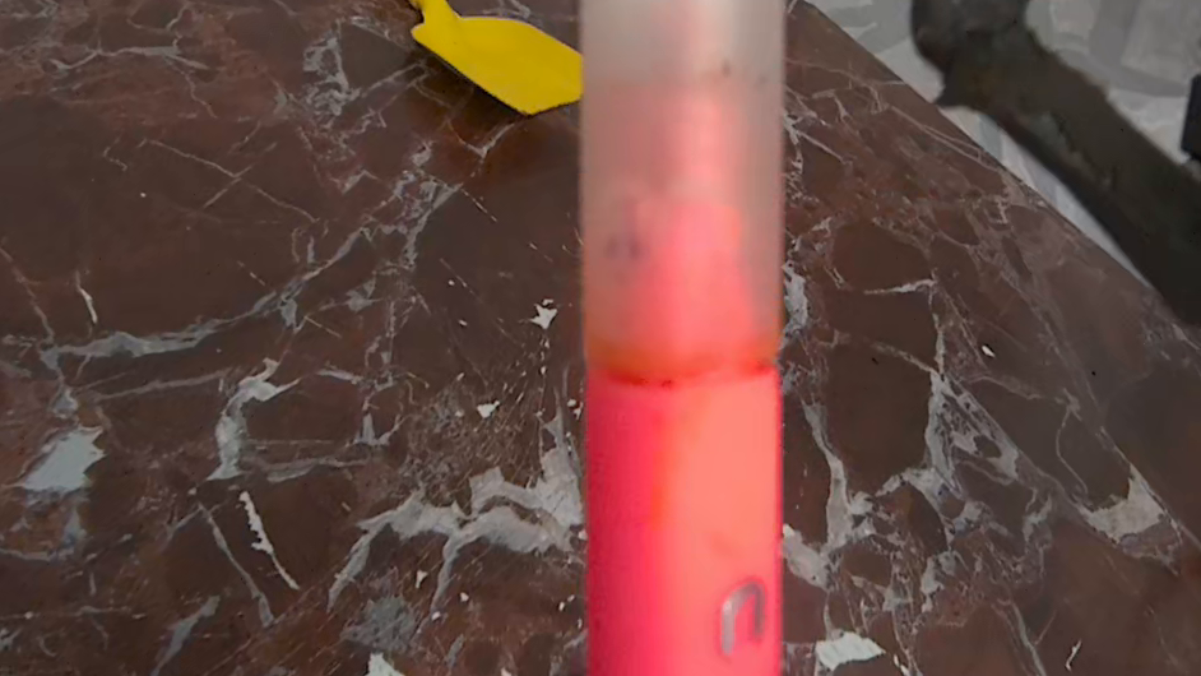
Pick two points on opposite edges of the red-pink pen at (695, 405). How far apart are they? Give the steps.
Real size ≈ 1.4 cm
Edge pixels: (585, 405), (779, 405)
Size in the image = 779 - 585 = 194 px
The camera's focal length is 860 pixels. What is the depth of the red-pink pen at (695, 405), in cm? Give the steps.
Distance from the camera = focal length × real size / size in the image = 860 × 1.4 / 194 = 6.2 cm
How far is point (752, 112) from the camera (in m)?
0.060
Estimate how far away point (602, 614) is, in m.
0.061
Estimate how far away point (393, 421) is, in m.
0.281
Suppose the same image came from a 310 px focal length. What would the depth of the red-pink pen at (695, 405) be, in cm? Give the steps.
Distance from the camera = focal length × real size / size in the image = 310 × 1.4 / 194 = 2.2 cm
